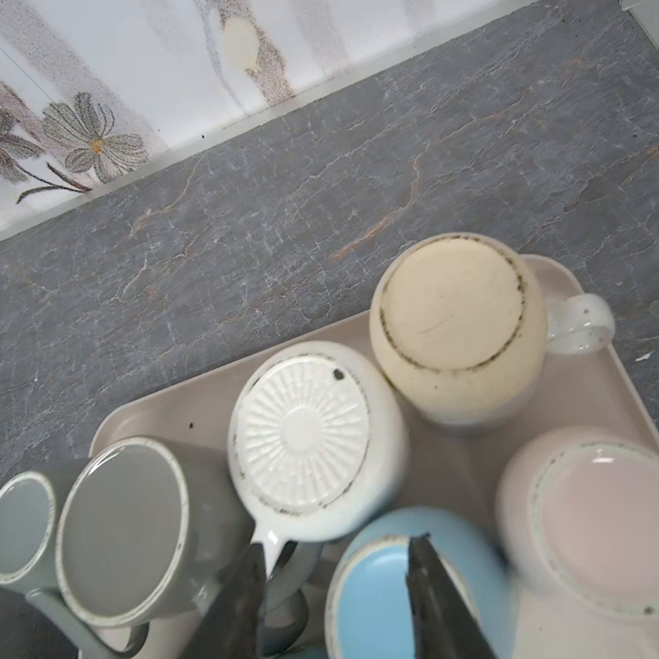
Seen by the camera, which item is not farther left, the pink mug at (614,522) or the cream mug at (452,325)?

the pink mug

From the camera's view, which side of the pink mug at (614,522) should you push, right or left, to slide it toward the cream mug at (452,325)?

right

